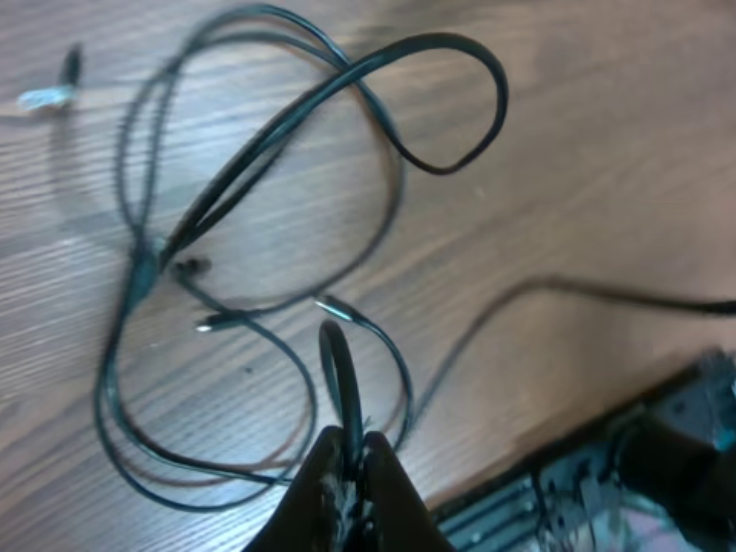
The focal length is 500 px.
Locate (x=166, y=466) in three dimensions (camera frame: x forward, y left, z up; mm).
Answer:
(324, 133, -126)

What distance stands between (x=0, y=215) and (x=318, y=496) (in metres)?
0.301

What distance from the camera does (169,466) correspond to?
1.065 feet

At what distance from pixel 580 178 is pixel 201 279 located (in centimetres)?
31.5

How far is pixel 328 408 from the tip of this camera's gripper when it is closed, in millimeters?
273

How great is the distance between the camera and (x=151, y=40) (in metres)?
0.298

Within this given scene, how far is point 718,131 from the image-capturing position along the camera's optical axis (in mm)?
473

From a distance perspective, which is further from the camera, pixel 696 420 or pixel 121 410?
pixel 696 420

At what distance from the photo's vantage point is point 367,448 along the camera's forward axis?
82mm

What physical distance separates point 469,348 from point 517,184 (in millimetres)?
136

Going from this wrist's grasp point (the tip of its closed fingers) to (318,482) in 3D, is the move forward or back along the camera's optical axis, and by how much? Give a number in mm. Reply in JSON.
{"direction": "back", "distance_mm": 25}

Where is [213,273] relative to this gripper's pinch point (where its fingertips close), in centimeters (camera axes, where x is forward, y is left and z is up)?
(22.8, 9.8, 3.5)

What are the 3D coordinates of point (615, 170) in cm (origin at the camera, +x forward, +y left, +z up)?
(43.4, -21.4, 9.1)

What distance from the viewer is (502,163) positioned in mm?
392

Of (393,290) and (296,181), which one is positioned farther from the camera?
(393,290)

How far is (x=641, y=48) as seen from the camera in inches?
16.99

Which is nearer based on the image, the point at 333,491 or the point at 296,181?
the point at 333,491

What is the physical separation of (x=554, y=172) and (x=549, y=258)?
0.232ft

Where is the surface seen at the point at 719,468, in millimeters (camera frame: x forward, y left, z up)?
(330, -233, -128)

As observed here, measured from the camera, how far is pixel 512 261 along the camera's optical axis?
1.328ft

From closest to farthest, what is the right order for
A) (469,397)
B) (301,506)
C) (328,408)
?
1. (301,506)
2. (328,408)
3. (469,397)

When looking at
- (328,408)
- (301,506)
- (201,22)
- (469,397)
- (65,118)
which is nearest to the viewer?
(301,506)

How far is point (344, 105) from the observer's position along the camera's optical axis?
0.344 m

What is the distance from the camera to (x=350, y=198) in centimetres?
35.1

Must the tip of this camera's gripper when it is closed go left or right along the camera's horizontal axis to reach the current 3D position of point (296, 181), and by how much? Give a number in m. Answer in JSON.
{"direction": "left", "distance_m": 0.046}

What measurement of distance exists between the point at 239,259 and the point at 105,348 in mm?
99

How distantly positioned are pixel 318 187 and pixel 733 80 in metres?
0.423
